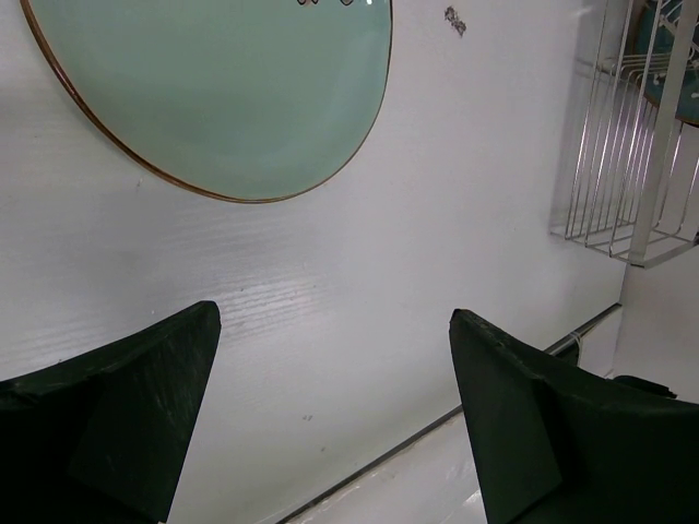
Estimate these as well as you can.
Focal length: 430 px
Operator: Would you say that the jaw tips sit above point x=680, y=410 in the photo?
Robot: Yes
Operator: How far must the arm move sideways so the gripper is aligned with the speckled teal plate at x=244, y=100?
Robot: Left by 5.5 cm
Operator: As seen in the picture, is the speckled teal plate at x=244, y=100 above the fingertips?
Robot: Yes
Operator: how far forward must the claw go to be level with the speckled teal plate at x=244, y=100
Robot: About 14.2 cm
